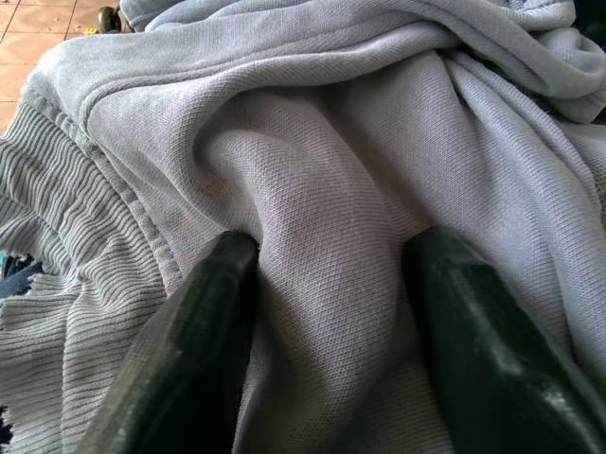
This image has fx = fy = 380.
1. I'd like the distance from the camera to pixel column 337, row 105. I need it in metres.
0.103 m, roughly.
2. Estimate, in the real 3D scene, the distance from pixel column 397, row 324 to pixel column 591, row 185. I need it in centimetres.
The distance is about 5.4 cm.
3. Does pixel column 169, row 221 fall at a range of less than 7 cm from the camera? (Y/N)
N
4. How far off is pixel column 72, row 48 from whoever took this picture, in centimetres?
Close to 11.1 cm.
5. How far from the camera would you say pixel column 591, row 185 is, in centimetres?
Pixel column 591, row 185 sits about 8.7 cm away.
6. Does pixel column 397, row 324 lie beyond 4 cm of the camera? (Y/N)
Y
